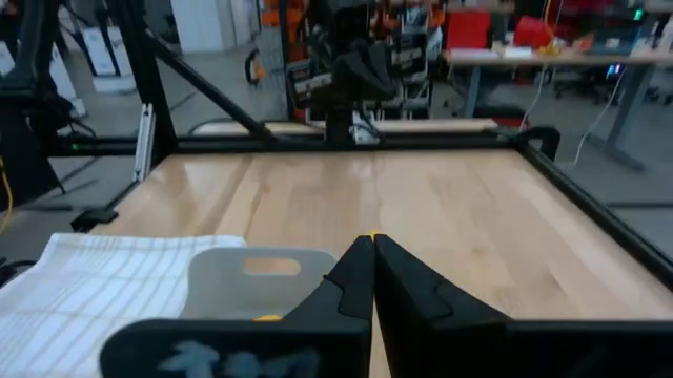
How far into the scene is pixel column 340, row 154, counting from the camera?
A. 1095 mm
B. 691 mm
B
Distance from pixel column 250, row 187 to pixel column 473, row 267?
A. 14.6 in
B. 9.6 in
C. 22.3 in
A
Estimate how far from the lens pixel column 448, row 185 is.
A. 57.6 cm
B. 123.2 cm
A
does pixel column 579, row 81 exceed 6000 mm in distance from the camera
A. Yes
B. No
B
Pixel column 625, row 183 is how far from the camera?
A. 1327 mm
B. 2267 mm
B
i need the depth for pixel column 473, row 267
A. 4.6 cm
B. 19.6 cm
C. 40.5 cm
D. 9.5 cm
C
